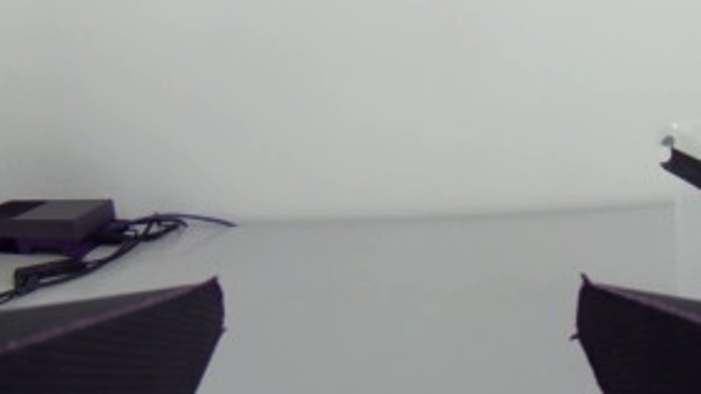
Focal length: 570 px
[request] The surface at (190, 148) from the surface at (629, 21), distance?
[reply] 675 mm
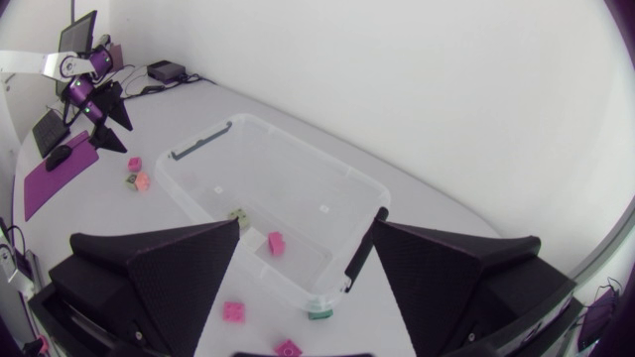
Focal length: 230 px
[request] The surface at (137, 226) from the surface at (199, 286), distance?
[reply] 421 mm
